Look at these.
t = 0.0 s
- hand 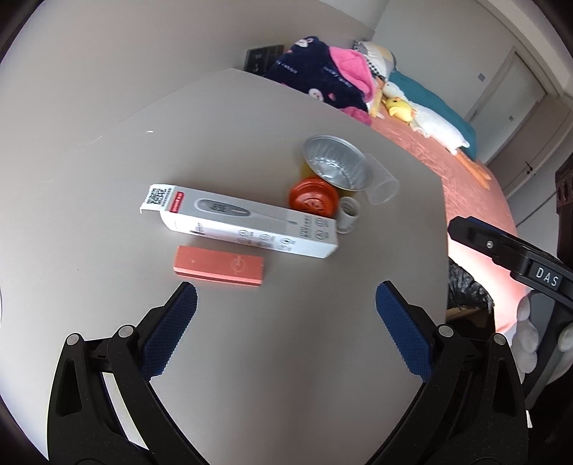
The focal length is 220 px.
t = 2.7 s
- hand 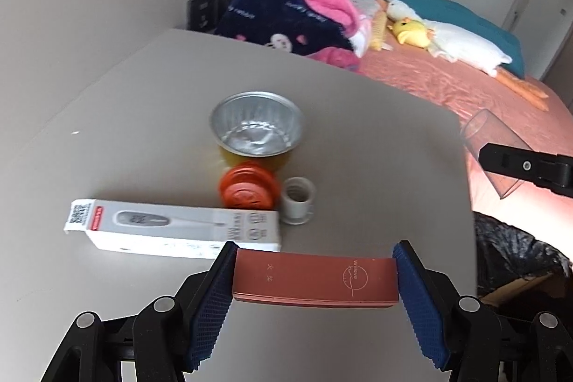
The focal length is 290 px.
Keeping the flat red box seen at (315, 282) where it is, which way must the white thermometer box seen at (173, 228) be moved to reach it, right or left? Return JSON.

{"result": "right"}

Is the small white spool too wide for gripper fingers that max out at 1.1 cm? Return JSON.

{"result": true}

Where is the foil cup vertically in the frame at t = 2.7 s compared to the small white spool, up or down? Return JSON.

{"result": "up"}

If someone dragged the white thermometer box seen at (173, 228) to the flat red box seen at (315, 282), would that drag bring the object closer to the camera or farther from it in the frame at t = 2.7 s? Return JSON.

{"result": "closer"}

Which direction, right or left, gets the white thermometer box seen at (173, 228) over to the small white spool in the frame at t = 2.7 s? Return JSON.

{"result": "right"}

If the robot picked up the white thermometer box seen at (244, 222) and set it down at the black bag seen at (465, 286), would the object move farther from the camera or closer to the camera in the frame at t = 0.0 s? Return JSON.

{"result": "farther"}

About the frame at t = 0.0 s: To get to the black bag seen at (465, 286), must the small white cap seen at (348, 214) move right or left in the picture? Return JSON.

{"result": "right"}

